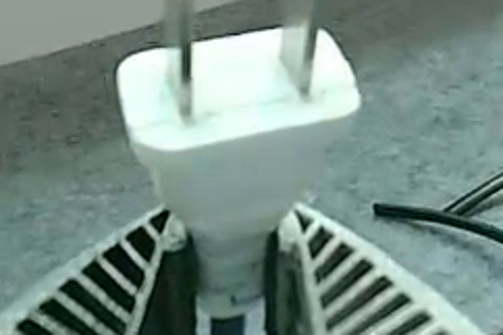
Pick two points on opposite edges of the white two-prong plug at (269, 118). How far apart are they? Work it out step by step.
Real size ≈ 2.5 cm
Edges: (138, 155), (358, 93)
Apparent size = √((358 - 138)² + (155 - 93)²) = 229 px
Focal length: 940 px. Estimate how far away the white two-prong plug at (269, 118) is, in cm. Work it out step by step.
Distance from the camera = focal length · real size / apparent size = 940 · 2.5 / 229 = 10.3 cm
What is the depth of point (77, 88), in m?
0.428
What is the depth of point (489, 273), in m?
0.307
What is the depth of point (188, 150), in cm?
10.0
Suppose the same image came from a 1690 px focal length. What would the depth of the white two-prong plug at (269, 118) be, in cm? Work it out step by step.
Distance from the camera = focal length · real size / apparent size = 1690 · 2.5 / 229 = 18.4 cm
